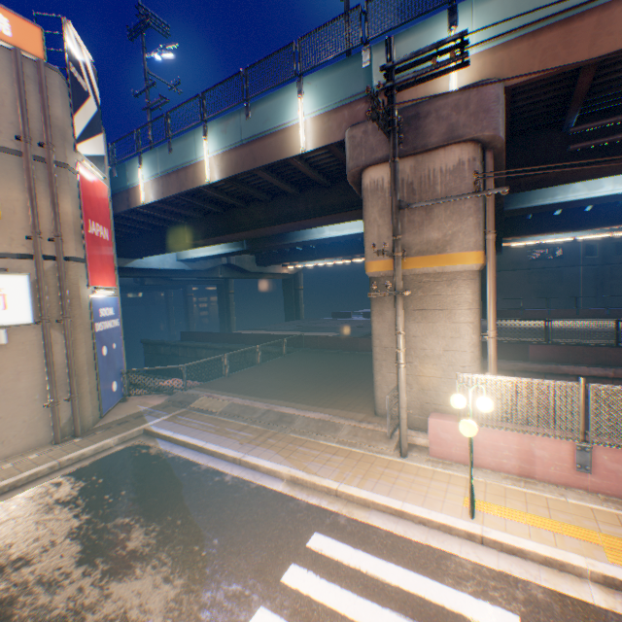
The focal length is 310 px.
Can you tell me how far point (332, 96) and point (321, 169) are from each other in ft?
9.88

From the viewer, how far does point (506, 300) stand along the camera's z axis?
43.3 m

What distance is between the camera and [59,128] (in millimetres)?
9961

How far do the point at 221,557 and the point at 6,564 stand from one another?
3792mm

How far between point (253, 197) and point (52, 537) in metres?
15.0

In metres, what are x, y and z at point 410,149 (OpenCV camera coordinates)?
(2.78, -4.51, 8.66)

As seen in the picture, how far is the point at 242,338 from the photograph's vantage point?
83.3 ft

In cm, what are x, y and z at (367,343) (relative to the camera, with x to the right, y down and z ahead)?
(362, 207, 1978)

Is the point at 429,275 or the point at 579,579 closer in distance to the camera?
the point at 579,579

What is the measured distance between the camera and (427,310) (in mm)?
8914

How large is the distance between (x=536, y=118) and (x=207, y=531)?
1446 centimetres

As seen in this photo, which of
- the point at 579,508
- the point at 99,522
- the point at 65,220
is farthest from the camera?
the point at 65,220

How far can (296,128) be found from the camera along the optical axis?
450 inches

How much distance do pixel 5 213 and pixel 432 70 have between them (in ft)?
38.6

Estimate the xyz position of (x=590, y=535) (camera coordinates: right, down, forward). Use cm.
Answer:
(464, 372, 516)

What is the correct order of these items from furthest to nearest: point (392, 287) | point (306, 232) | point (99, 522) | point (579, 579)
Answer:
point (306, 232) → point (392, 287) → point (99, 522) → point (579, 579)

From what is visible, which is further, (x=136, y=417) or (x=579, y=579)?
(x=136, y=417)

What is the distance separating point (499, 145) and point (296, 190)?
9395 mm

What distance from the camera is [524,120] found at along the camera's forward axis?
10.1 m

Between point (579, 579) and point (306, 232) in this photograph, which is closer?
point (579, 579)

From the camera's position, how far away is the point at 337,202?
1455 centimetres

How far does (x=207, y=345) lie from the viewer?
88.8 feet

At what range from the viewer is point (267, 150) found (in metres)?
12.2
